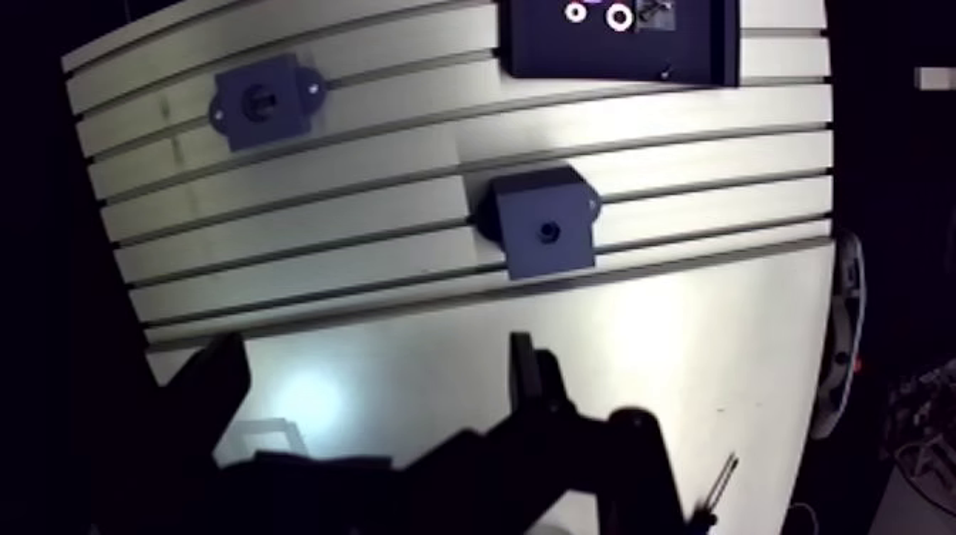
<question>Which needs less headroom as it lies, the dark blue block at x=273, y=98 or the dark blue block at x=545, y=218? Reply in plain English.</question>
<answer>The one that's less tall is the dark blue block at x=273, y=98.</answer>
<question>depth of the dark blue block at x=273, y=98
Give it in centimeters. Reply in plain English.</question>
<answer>The estimated depth of the dark blue block at x=273, y=98 from the camera is 45.5 cm.</answer>
